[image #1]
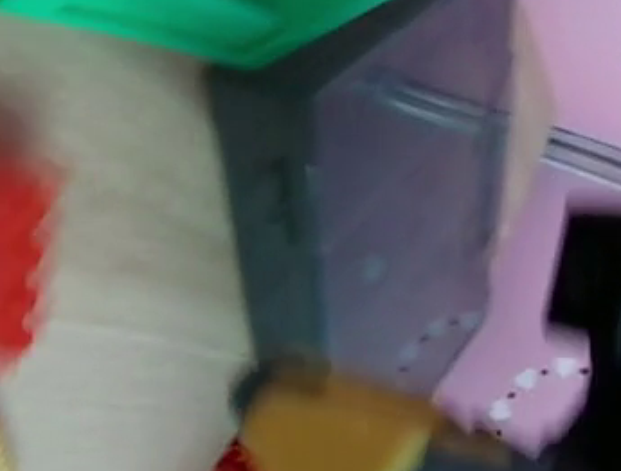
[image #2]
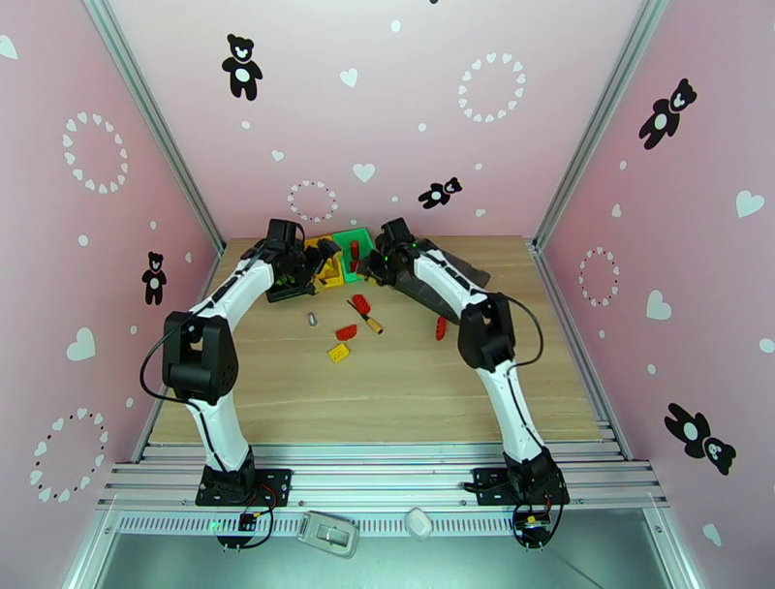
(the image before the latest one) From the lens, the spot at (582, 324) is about 20.6 cm away.
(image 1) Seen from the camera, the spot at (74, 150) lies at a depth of 25.9 cm.
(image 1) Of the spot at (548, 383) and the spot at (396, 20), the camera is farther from the spot at (548, 383).
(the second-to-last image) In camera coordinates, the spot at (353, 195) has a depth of 31.3 cm.
